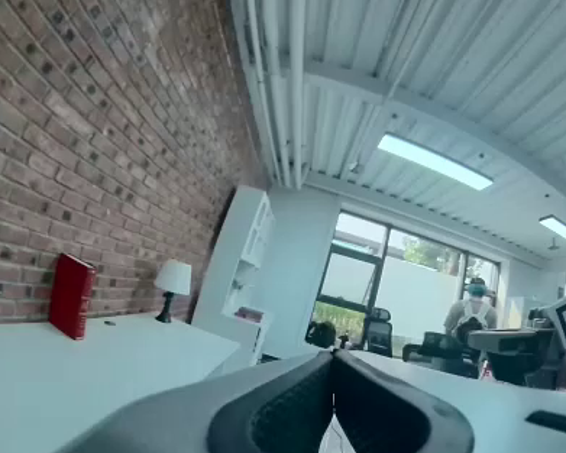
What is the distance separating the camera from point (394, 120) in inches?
73.72

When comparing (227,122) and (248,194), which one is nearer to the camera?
(227,122)

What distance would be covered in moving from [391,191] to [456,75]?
6.915 ft

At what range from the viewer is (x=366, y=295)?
3.222 meters

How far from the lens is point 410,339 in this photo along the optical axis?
2958 millimetres

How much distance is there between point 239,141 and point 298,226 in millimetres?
1647

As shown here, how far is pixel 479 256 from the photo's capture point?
3212 mm

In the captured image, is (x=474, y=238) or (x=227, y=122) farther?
(x=474, y=238)

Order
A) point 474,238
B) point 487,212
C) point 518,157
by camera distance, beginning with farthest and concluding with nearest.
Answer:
1. point 474,238
2. point 487,212
3. point 518,157

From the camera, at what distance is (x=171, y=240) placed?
141.3 cm

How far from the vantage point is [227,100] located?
1.520 metres

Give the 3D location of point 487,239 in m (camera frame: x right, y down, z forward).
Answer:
(3.643, 0.172, 2.908)

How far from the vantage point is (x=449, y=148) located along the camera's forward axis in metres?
1.846

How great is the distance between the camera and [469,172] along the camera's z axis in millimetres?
1532

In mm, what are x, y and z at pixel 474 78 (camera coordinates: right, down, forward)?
(1350, -1162, 1092)

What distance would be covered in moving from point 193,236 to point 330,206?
7.326 feet

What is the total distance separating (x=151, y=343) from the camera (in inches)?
34.14

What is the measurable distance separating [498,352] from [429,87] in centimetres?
198.4

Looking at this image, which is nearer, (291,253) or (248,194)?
(248,194)

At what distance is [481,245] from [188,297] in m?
4.622

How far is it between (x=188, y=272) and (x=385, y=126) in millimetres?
2162

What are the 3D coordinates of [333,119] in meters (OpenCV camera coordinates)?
(0.514, -1.171, 2.216)

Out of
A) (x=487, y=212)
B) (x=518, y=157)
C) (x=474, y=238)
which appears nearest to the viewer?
(x=518, y=157)
